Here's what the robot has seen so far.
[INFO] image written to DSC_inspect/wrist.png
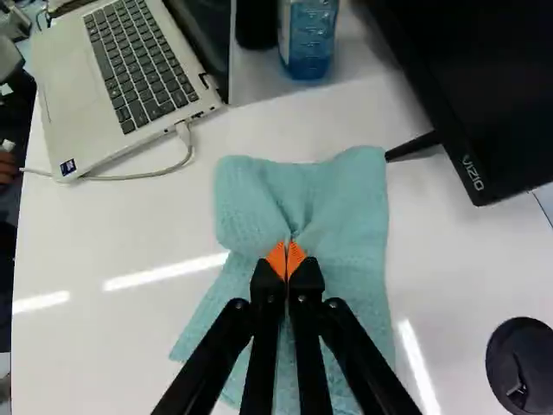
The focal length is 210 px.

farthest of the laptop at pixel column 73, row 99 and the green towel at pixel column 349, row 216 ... the laptop
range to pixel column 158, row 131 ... 25 cm
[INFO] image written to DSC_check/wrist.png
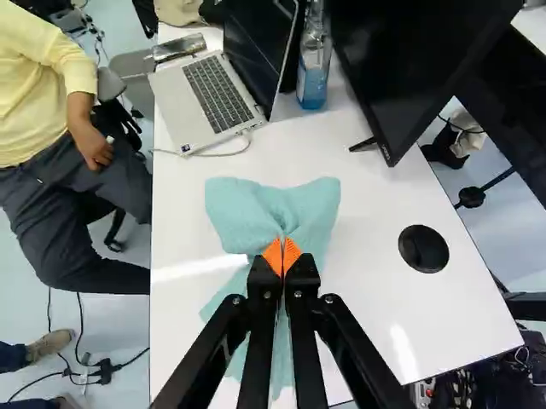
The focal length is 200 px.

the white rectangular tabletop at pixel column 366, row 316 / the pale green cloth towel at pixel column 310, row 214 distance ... 24 cm
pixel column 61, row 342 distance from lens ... 98 cm
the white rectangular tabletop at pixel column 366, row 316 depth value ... 34 cm
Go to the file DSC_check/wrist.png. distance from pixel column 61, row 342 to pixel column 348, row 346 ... 156 cm
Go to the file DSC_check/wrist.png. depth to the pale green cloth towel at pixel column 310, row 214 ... 20 cm
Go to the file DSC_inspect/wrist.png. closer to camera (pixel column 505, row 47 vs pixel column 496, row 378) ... pixel column 505, row 47
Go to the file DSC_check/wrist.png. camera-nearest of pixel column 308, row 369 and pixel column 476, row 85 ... pixel column 308, row 369
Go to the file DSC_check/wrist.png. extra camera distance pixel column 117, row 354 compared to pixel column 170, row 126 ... 51 cm
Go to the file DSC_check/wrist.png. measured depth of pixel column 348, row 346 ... 10 cm
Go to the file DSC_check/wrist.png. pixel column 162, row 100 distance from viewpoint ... 53 cm
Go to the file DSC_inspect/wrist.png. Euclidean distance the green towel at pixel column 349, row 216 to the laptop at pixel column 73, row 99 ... 40 cm
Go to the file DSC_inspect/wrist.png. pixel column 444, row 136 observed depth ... 20 cm
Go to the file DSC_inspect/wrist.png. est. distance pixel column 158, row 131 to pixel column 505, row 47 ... 33 cm
